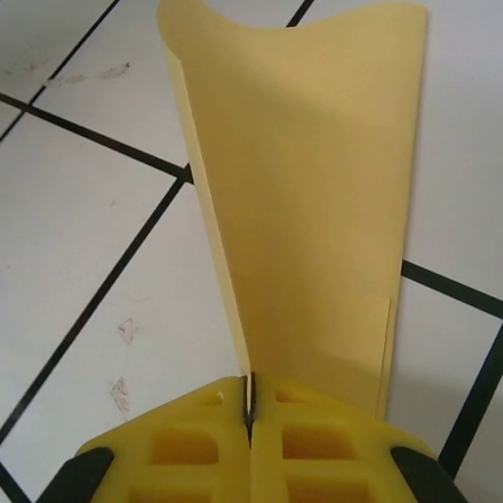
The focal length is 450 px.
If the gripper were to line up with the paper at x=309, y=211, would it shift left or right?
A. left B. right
B
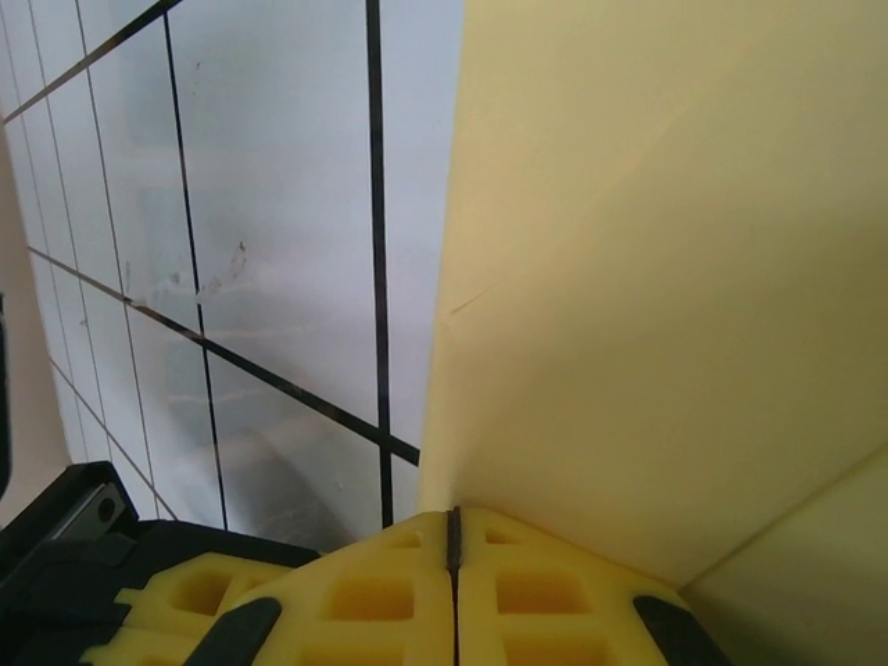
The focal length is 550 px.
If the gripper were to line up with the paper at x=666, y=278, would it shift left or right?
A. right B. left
A
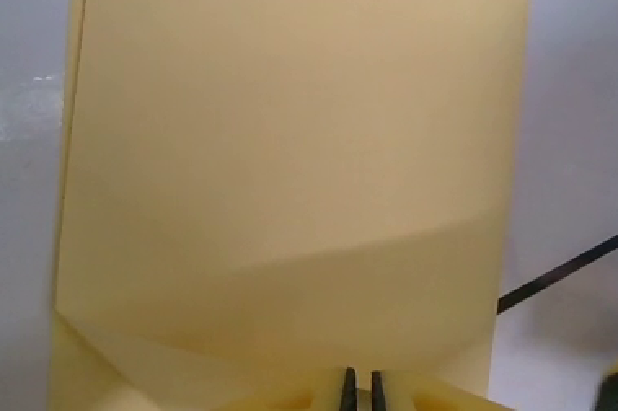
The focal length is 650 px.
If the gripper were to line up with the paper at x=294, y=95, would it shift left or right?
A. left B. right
A
